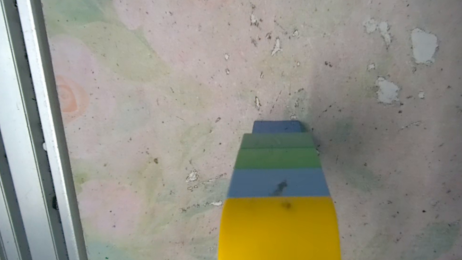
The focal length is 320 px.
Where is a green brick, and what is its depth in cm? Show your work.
Location: (253, 157)
Opposite edges: (236, 158), (318, 157)
Size in the image = √((318 − 236)² + (158 − 157)²) = 82 px
True size ≈ 3.2 cm
Distance = focal length × true size / size in the image = 320 × 3.2 / 82 = 12.5 cm
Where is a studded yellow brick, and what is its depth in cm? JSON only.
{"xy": [278, 246], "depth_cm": 8.3}
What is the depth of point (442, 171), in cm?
24.4
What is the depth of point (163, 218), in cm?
24.9
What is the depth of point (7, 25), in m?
0.206
